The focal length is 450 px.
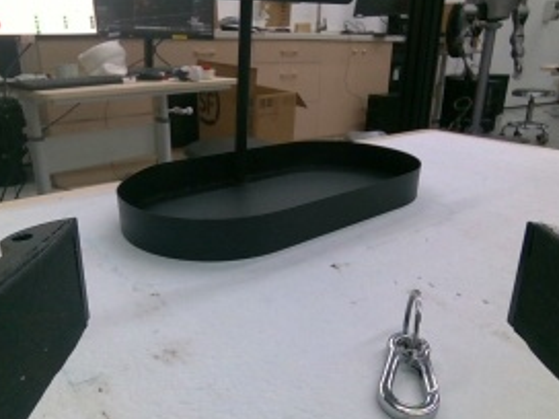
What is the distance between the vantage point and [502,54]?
4.08 m

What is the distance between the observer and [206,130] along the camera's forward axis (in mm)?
2630

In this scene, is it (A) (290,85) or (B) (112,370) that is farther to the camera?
(A) (290,85)

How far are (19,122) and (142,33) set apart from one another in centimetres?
107.9

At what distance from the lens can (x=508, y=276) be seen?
0.941 ft

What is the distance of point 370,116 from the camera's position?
3.45m

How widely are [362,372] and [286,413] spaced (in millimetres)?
42

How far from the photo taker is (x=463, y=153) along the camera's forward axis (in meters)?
0.62

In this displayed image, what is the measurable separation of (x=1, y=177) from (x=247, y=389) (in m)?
2.81

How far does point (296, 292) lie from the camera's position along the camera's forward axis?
26.0 cm

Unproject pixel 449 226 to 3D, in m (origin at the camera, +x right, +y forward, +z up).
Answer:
(0.134, 0.362, -0.014)

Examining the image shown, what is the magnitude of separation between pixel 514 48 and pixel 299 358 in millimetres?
4205

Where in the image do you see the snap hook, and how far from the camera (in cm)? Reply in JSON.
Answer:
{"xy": [407, 370], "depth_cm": 20.1}

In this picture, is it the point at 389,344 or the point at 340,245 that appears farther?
the point at 340,245

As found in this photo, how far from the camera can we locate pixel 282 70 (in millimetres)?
3041

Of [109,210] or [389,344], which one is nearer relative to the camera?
[389,344]

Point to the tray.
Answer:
(270, 206)

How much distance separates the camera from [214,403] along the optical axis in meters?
0.18

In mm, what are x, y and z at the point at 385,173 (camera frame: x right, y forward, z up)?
(114, 491, 39)
